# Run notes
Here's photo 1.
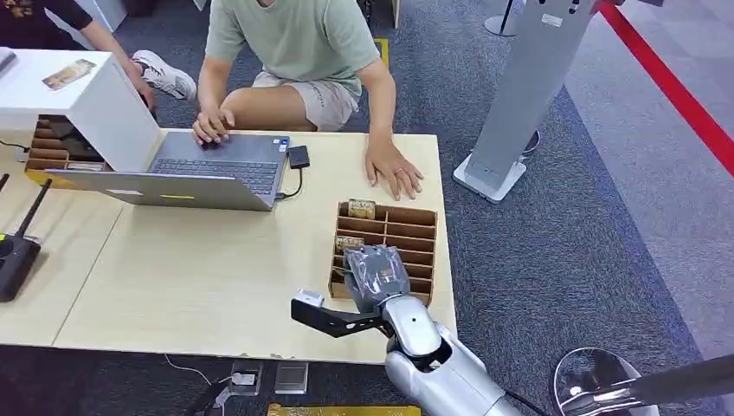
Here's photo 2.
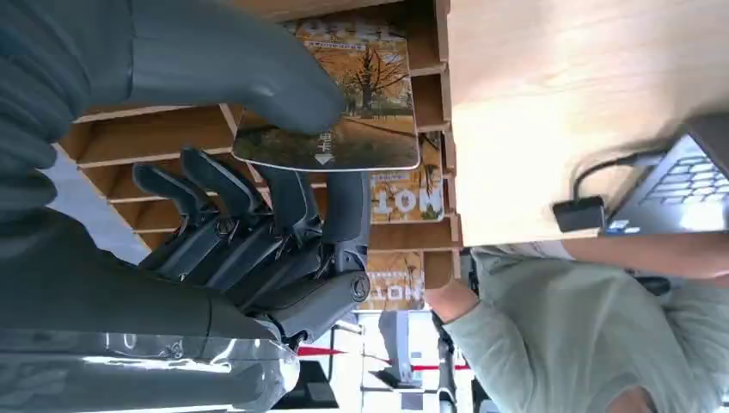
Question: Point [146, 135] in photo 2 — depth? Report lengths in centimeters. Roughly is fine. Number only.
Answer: 21

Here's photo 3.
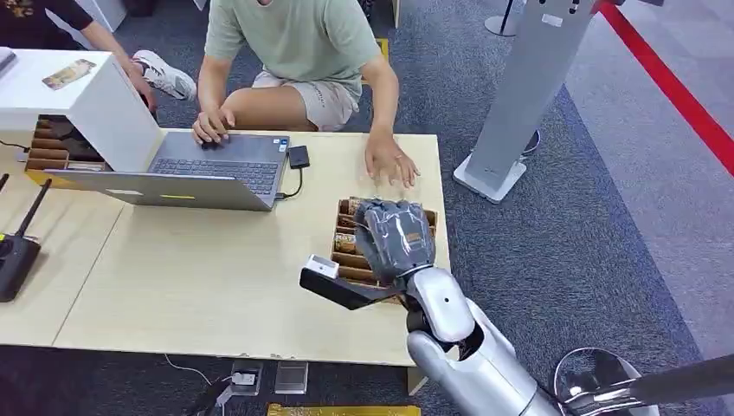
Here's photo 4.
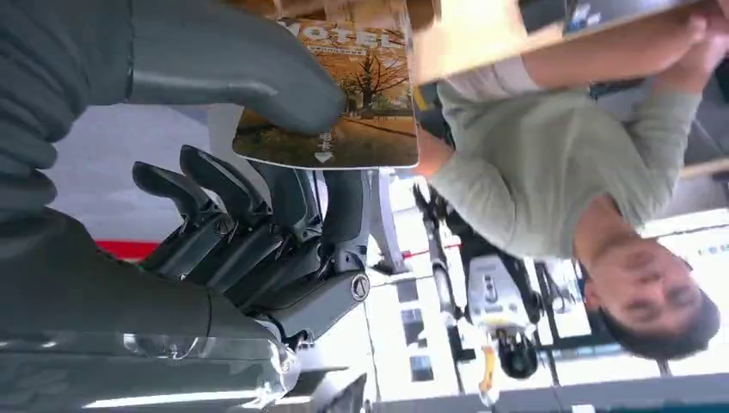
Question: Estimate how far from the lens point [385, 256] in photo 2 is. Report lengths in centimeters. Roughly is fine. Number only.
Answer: 24

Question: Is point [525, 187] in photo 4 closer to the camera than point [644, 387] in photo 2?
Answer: No

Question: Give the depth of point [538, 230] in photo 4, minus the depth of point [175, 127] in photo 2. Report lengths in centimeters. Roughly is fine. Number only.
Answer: 50

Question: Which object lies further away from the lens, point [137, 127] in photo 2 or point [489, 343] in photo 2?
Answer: point [489, 343] in photo 2

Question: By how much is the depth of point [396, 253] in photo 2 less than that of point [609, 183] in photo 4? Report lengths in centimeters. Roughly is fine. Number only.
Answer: 43

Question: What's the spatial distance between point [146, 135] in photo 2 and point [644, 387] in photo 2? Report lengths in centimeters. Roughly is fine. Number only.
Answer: 74

